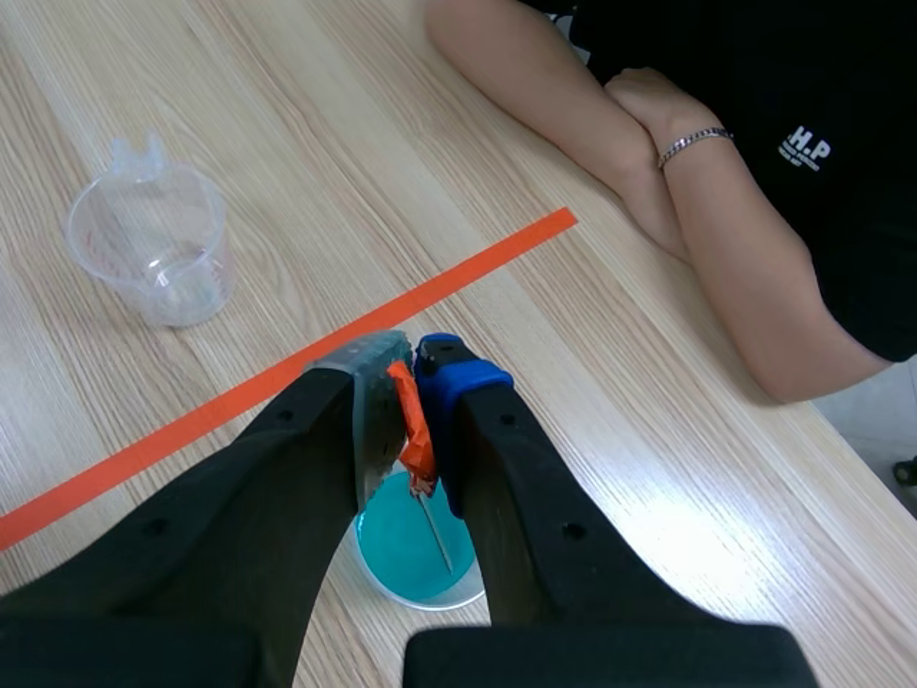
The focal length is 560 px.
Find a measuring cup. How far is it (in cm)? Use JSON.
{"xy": [145, 232], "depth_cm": 41.9}
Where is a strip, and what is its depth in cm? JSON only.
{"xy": [36, 515], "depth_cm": 35.9}
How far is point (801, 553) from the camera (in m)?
0.430
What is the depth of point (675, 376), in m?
0.468
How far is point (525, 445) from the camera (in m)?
0.083
